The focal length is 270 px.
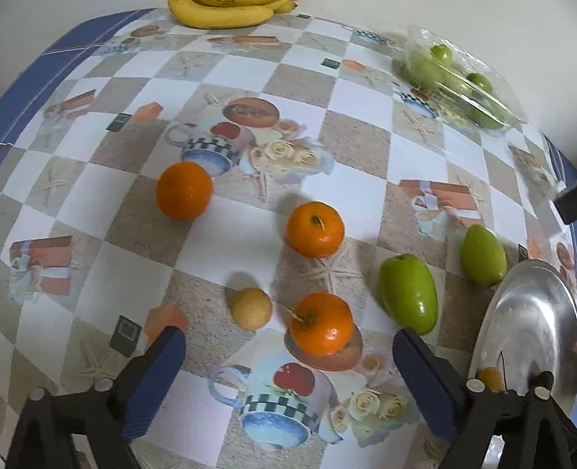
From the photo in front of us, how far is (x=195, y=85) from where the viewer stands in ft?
0.779

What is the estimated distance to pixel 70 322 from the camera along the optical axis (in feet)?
0.467

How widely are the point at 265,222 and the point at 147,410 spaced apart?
14.3 centimetres

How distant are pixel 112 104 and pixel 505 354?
18.32 inches

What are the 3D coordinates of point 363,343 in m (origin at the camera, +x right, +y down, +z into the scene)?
(0.050, 0.072, 0.165)

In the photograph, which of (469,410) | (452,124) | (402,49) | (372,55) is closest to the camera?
(469,410)

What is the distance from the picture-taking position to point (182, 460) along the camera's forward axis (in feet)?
0.390

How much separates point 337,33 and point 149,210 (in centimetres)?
36.0

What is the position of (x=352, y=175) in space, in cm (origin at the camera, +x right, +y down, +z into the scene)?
(5.2, -4.8, 21.2)

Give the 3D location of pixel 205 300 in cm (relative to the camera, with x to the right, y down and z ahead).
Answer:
(-5.4, 4.2, 16.4)

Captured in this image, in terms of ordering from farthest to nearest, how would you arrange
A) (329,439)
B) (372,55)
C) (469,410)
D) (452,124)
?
(372,55) → (452,124) → (329,439) → (469,410)

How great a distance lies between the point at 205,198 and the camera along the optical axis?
6.59 inches

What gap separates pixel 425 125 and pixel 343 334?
9.50 inches

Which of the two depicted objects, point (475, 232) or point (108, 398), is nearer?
point (108, 398)

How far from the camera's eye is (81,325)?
5.65 inches

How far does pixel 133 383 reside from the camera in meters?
0.064

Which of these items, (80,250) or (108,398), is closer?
(108,398)

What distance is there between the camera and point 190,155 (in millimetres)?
204

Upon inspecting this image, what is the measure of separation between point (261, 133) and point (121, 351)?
7.91 inches

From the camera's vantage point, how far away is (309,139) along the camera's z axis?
22.2 cm

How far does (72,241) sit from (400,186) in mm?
276

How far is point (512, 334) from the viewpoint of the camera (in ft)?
0.574

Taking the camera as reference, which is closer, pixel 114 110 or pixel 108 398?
pixel 108 398
